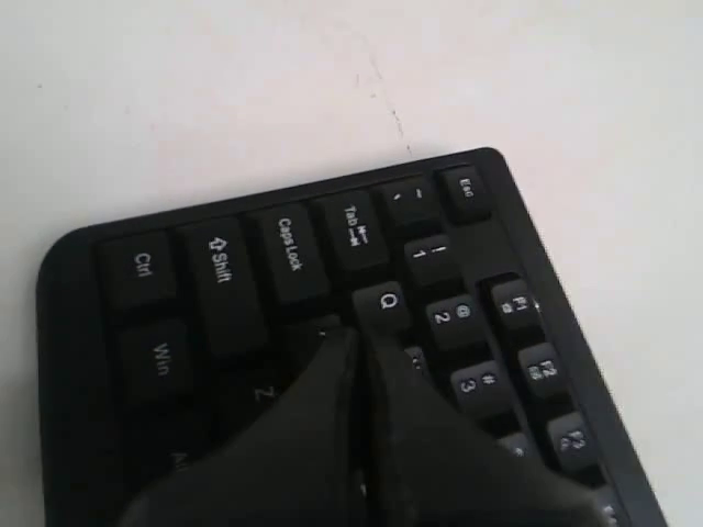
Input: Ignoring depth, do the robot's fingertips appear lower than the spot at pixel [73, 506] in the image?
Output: No.
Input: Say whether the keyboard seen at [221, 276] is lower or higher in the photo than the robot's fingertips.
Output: Higher.
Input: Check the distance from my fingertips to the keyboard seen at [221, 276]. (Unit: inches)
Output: 1.9 inches.
